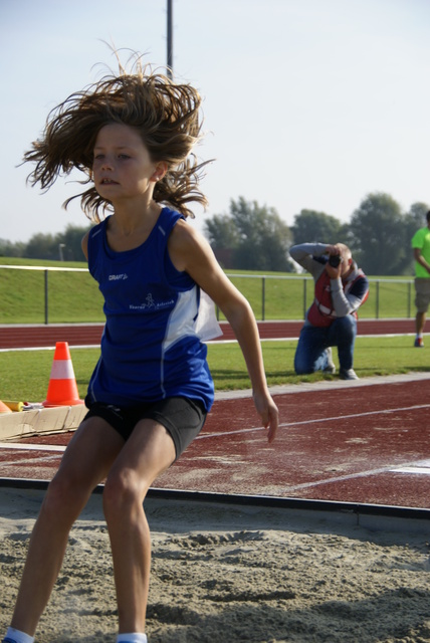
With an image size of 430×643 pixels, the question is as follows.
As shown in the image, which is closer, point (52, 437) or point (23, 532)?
point (23, 532)

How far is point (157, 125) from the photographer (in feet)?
23.1

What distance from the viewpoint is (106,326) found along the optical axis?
6930mm

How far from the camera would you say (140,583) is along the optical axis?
19.2ft

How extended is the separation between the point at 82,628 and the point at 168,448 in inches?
30.0

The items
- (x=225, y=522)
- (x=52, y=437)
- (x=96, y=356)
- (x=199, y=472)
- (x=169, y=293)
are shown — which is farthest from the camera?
(x=96, y=356)

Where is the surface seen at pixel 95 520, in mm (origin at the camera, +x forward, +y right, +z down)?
(9774, -633, 1060)

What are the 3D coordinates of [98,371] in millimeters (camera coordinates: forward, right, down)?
(6945, -438, 188)

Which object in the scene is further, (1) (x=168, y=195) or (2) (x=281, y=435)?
(2) (x=281, y=435)

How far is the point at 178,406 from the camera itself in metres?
6.51

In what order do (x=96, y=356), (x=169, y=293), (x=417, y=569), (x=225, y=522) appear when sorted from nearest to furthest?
(x=169, y=293) < (x=417, y=569) < (x=225, y=522) < (x=96, y=356)

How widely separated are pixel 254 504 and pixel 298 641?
3.66 m

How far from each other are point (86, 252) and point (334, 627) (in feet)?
6.18

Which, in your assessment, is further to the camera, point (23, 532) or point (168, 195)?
point (23, 532)

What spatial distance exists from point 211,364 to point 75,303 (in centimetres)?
4945

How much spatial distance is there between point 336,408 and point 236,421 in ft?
6.92

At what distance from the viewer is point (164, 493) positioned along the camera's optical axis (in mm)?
10195

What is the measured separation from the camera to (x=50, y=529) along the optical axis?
6.18m

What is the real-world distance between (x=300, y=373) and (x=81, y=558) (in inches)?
650

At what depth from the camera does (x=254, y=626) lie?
648cm

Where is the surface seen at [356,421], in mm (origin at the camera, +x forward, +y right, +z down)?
(16682, 1280, 907)

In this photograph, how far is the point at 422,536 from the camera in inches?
354

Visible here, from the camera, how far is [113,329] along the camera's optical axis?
681 centimetres
